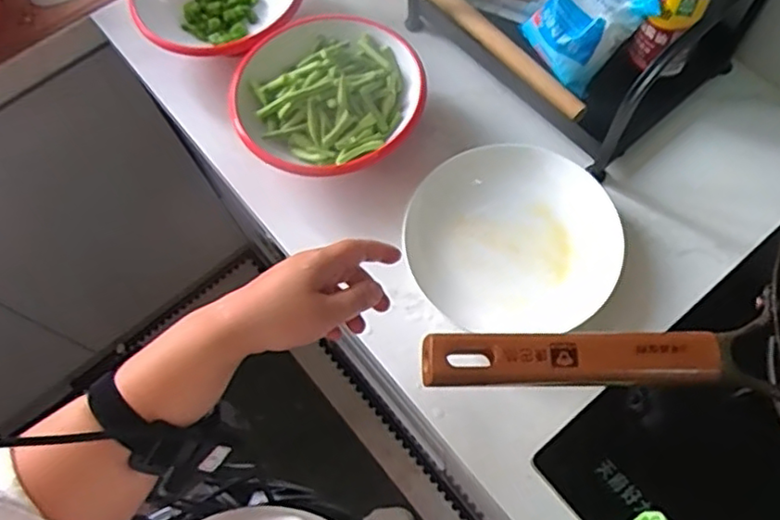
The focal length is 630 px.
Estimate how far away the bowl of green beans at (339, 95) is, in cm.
66.6
